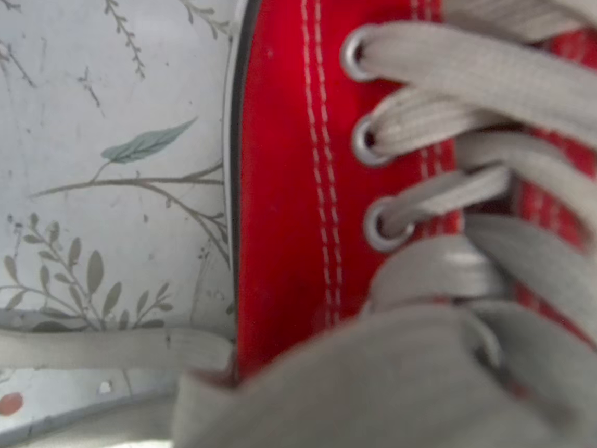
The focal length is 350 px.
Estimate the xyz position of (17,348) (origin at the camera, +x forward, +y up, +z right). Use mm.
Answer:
(93, -34, -82)

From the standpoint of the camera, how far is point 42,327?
9.5cm

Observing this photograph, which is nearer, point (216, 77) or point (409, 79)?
point (409, 79)

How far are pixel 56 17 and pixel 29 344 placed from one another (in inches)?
3.50

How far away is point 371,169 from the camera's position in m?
0.06

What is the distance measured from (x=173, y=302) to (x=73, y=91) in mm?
65

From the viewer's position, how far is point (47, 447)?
9.8 cm

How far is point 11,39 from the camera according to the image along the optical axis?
86 millimetres

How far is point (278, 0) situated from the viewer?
0.07m

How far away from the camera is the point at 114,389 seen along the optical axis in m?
0.10

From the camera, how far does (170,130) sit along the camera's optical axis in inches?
3.88

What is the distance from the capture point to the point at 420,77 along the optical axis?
62mm

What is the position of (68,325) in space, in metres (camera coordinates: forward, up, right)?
(0.096, -0.028, -0.068)

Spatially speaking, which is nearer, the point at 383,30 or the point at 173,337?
the point at 383,30

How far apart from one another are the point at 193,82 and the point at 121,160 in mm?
31

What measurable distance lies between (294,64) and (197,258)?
61 mm

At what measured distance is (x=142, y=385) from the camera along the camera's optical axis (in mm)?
103

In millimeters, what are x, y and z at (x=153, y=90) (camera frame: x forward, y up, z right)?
(96, 37, -43)

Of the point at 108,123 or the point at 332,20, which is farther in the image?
the point at 108,123
